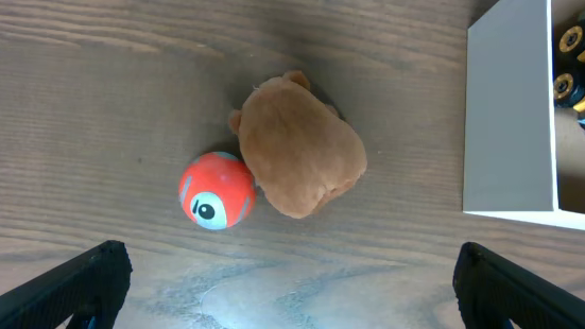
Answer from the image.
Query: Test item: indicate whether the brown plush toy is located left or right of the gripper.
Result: Right.
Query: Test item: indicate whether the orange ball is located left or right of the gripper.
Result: Left.
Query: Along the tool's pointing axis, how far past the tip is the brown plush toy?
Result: ~12.9 cm.
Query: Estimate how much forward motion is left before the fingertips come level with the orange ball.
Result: ~13.2 cm.
